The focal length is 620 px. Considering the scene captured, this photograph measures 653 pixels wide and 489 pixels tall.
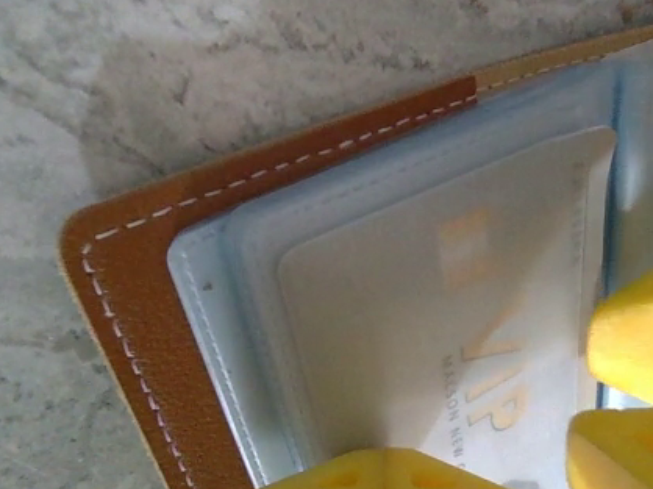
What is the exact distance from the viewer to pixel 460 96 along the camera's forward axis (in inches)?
3.32

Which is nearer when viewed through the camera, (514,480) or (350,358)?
(350,358)

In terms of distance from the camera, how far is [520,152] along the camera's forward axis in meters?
0.08

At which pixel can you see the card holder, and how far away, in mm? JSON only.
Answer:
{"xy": [122, 292], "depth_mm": 72}

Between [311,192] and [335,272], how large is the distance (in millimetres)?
11

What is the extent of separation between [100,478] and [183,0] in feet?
0.21

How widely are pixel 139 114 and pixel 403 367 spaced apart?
48mm

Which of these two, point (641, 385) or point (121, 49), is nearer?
point (121, 49)

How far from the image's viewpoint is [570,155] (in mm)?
88

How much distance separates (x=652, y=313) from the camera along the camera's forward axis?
93 millimetres

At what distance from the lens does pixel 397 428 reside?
0.300 feet

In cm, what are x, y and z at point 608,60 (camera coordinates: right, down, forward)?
(4.3, -2.8, 9.1)

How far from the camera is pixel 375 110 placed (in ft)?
0.26

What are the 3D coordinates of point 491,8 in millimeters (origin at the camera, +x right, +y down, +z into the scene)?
(23, -33, 85)

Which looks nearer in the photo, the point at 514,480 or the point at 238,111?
the point at 238,111

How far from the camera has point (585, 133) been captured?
0.09 m

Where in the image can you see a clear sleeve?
(211, 288)

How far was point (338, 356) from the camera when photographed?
0.269 feet

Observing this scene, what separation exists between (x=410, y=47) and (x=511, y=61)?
0.056 ft
